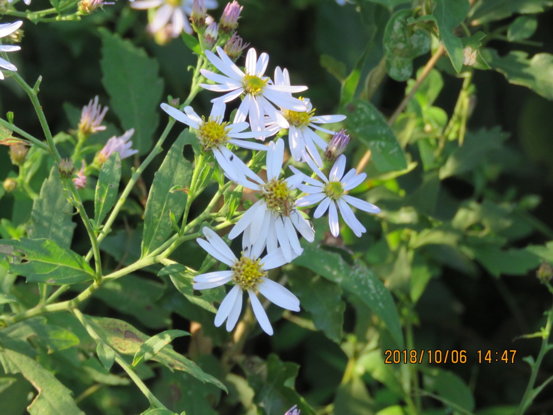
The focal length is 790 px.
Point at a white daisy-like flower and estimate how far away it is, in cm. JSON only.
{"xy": [274, 211], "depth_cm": 18.1}
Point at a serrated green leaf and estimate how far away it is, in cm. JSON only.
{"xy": [136, 339], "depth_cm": 19.1}
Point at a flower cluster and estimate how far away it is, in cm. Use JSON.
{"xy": [271, 189], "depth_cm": 18.1}
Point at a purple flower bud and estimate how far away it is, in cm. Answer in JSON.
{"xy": [336, 146], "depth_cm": 19.5}
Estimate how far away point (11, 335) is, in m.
0.204
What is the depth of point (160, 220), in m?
0.193
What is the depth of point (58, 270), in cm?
18.2
